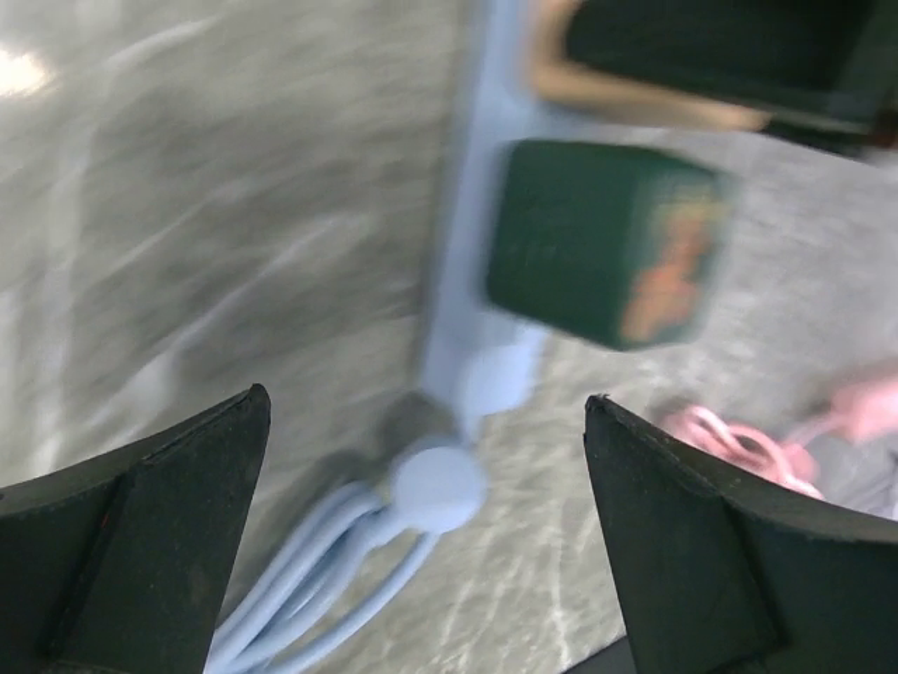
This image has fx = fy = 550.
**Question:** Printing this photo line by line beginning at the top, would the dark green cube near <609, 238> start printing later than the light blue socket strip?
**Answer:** no

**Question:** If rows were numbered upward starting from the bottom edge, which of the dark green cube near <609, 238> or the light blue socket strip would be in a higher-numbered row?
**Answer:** the dark green cube

